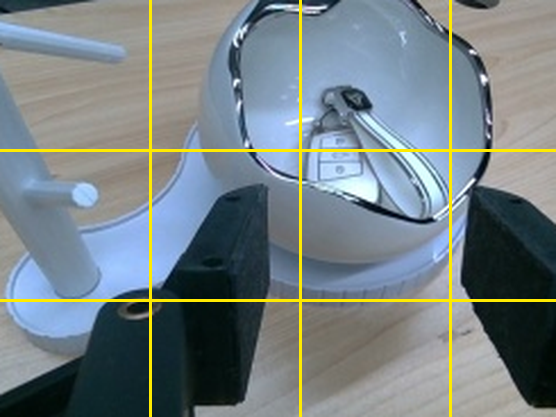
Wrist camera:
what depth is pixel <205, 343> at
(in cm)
8cm
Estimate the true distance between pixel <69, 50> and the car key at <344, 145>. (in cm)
14cm
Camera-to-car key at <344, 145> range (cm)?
26cm
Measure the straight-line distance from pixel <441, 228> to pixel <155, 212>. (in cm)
14cm
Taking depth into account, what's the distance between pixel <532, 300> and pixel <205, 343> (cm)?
5cm
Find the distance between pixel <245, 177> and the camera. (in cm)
19cm
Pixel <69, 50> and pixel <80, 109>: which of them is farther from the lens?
pixel <80, 109>
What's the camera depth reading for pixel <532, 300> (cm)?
7cm
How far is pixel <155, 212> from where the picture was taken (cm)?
26cm
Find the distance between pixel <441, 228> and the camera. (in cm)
20cm
